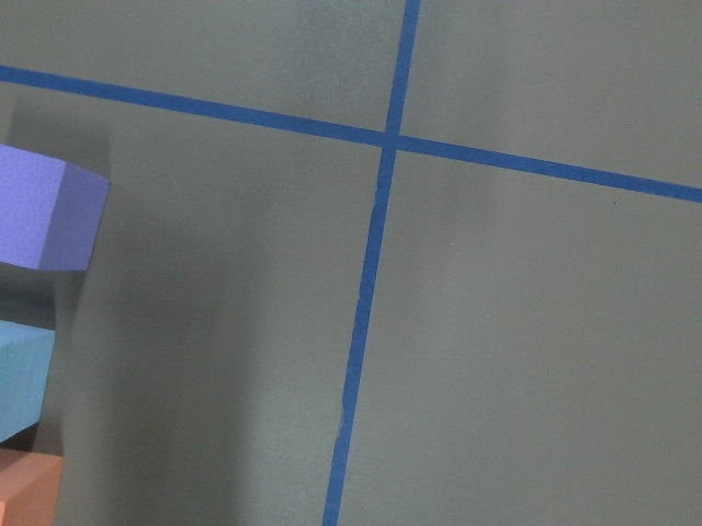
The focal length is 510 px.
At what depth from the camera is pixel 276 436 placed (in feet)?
1.104

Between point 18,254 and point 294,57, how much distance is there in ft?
0.677

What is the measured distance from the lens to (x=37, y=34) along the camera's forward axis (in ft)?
1.076

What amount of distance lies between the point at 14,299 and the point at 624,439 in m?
0.423

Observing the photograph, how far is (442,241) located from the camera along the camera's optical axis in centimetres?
34.7

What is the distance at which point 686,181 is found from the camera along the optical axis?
36.2cm

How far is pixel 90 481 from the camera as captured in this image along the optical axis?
32.7 centimetres

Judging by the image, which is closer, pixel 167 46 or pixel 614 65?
pixel 167 46

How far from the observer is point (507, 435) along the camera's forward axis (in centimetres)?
34.9

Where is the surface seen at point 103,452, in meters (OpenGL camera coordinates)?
(-0.161, -0.124, -0.328)

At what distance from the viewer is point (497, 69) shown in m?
0.352

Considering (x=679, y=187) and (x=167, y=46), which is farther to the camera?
(x=679, y=187)

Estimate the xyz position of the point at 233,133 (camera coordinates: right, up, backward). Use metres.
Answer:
(-0.079, 0.085, -0.337)

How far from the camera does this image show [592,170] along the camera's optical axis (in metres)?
0.356

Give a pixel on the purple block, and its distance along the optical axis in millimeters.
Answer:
(51,215), 270 millimeters

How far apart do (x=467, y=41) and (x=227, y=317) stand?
0.250m

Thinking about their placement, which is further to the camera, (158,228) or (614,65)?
(614,65)

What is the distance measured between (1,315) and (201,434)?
0.150 m
